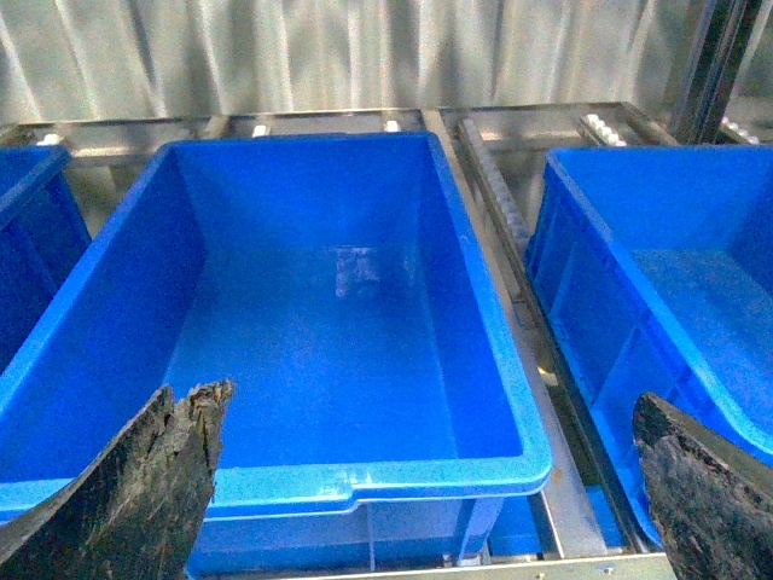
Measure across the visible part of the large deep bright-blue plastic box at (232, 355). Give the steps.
Real span ≈ 35.7 cm
Endpoints: (9, 366), (512, 342)
Span in pixels = √((512 - 9)² + (366 - 342)²) = 504 px
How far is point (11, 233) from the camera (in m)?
0.534
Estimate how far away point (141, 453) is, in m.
0.078
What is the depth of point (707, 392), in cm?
31.8
